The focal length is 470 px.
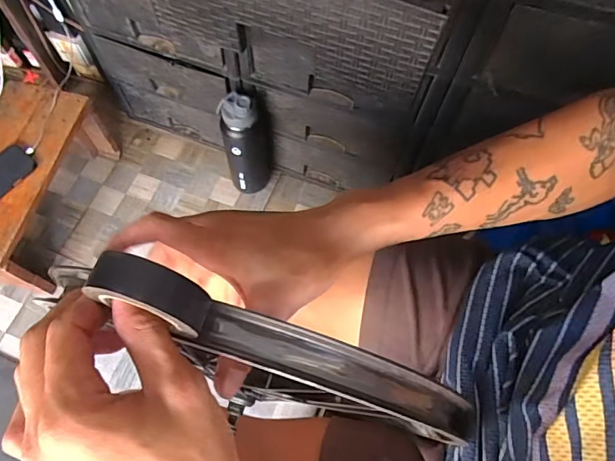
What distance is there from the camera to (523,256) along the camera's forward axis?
0.460m

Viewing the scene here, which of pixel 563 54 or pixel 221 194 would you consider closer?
pixel 563 54

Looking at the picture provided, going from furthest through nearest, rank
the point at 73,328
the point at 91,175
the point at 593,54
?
the point at 91,175
the point at 593,54
the point at 73,328

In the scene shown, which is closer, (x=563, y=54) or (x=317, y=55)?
(x=317, y=55)

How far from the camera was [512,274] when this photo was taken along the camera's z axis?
1.491 feet

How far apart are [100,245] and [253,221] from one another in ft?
2.854

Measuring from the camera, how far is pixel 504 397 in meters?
0.387

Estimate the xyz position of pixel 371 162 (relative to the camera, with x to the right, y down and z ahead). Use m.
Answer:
(0.134, -0.144, 1.005)

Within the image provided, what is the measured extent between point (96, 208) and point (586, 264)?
1.013m

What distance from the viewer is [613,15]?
561 mm

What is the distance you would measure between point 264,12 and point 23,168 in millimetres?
675

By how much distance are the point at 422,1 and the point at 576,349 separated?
0.400 meters

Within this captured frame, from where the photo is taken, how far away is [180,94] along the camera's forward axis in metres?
1.032

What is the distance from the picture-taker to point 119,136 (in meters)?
1.199

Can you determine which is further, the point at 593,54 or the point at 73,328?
the point at 593,54

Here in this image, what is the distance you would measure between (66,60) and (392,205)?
1.155 metres

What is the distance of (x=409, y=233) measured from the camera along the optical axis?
341 millimetres

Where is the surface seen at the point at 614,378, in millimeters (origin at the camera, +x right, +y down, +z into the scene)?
(189, 92, 306)

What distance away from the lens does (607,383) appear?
30.7 cm

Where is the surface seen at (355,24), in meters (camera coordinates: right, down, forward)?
(0.042, -0.183, 0.420)

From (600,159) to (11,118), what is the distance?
40.62 inches

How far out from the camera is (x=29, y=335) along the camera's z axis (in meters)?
0.223

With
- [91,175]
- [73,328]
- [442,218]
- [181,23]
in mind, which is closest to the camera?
[73,328]
